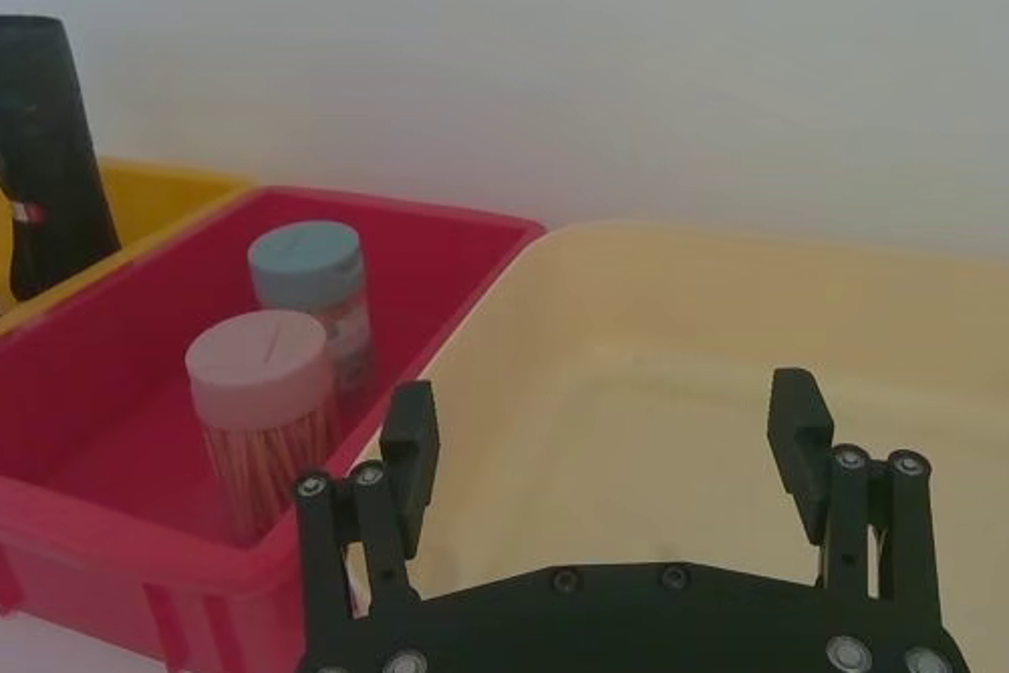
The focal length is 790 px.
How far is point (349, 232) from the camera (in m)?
0.37
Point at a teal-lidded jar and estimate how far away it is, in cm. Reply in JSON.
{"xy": [307, 264], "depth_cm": 34.4}
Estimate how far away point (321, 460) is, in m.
0.29
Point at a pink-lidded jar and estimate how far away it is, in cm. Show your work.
Position in the image: (260, 371)
Endpoints: (207, 437), (335, 410)
Apparent size = sqrt((335 - 207)^2 + (437 - 410)^2) = 131 px
Physical size: about 4.5 cm
Distance from the camera = focal length * physical size / apparent size = 790 * 4.5 / 131 = 27.1 cm
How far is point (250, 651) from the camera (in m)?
0.24
